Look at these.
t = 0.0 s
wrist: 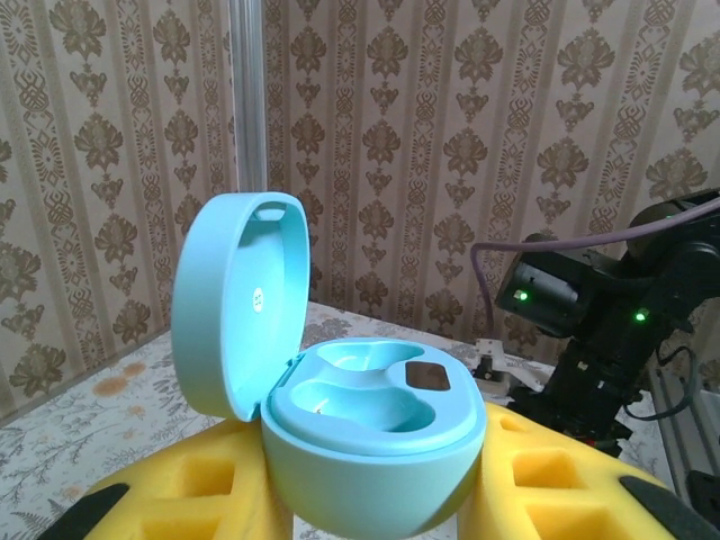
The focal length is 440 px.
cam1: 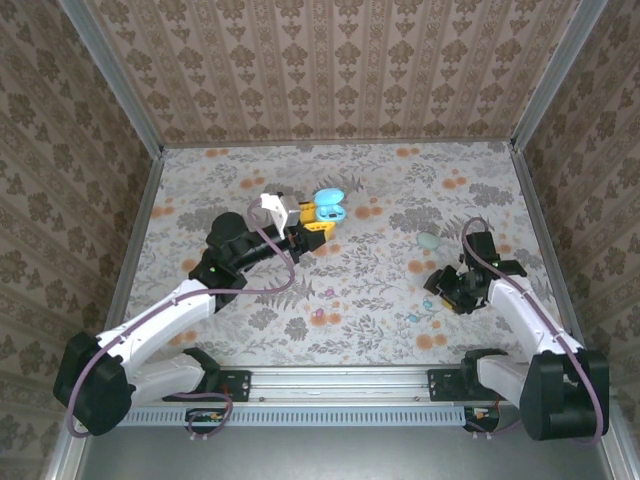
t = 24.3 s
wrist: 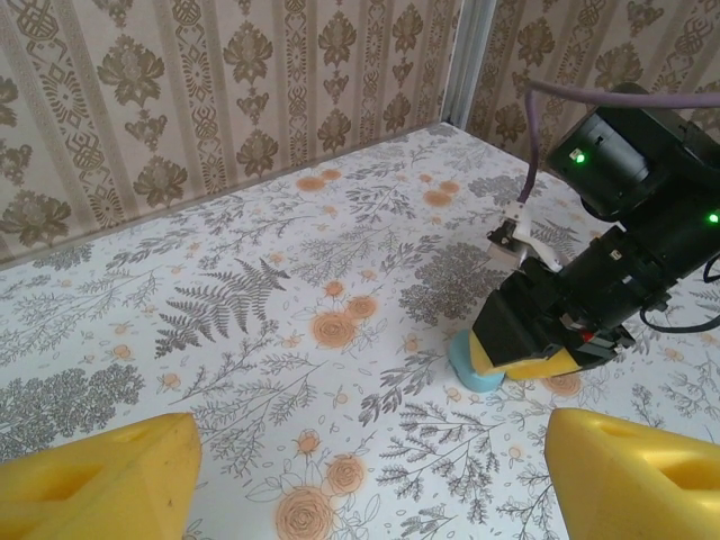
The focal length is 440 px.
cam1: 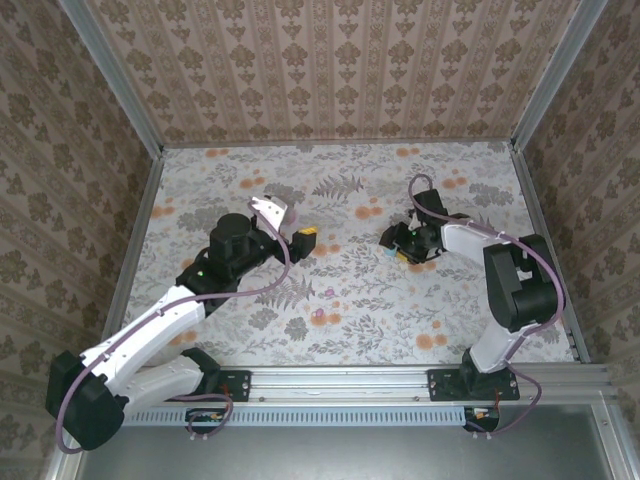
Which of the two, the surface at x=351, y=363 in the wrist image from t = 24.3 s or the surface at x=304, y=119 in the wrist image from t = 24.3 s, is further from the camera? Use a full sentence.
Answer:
Given the surface at x=351, y=363 in the wrist image from t = 24.3 s and the surface at x=304, y=119 in the wrist image from t = 24.3 s, the farther one from the lens is the surface at x=304, y=119 in the wrist image from t = 24.3 s.
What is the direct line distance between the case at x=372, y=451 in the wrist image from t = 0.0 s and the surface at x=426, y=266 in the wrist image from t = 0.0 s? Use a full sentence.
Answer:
In the real scene, the case at x=372, y=451 in the wrist image from t = 0.0 s and the surface at x=426, y=266 in the wrist image from t = 0.0 s are separated by 28.3 inches, point to point.
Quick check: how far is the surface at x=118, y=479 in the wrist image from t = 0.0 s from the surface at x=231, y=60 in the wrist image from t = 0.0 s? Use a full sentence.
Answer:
A string stretched from the surface at x=118, y=479 in the wrist image from t = 0.0 s to the surface at x=231, y=60 in the wrist image from t = 0.0 s would measure 32.3 inches.
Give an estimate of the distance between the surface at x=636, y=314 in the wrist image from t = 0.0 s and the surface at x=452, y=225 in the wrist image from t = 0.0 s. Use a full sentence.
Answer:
The 3D distance between the surface at x=636, y=314 in the wrist image from t = 0.0 s and the surface at x=452, y=225 in the wrist image from t = 0.0 s comes to 16.3 inches.
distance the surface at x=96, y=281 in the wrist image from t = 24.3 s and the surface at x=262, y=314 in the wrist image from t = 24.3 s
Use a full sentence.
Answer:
Measured point to point, the surface at x=96, y=281 in the wrist image from t = 24.3 s and the surface at x=262, y=314 in the wrist image from t = 24.3 s are 7.2 inches apart.
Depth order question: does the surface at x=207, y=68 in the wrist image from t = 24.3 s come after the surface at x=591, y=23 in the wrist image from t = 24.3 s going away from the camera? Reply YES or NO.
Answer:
NO
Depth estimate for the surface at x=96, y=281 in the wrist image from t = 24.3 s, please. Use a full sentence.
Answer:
As far as I can tell, the surface at x=96, y=281 in the wrist image from t = 24.3 s is 17.9 inches from the camera.
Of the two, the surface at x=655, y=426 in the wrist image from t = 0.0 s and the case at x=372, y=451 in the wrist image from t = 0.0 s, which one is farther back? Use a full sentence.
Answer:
From the camera's viewpoint, the farther of the surface at x=655, y=426 in the wrist image from t = 0.0 s and the case at x=372, y=451 in the wrist image from t = 0.0 s is the surface at x=655, y=426 in the wrist image from t = 0.0 s.
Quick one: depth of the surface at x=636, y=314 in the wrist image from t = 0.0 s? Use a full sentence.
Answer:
The image puts the surface at x=636, y=314 in the wrist image from t = 0.0 s at a depth of 12.9 inches.
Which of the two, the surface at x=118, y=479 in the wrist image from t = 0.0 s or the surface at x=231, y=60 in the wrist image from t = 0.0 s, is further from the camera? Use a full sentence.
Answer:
Depth comparison of the surface at x=118, y=479 in the wrist image from t = 0.0 s and the surface at x=231, y=60 in the wrist image from t = 0.0 s: the farther is the surface at x=231, y=60 in the wrist image from t = 0.0 s.
